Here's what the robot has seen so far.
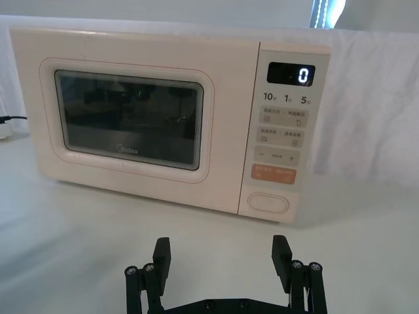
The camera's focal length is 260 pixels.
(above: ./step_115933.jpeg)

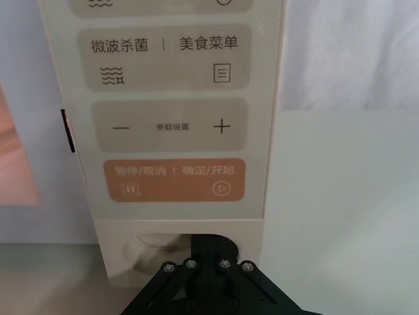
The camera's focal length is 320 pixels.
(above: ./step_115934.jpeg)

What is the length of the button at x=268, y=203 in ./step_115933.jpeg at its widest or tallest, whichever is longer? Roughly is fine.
I make the button at x=268, y=203 in ./step_115933.jpeg about 2 inches.
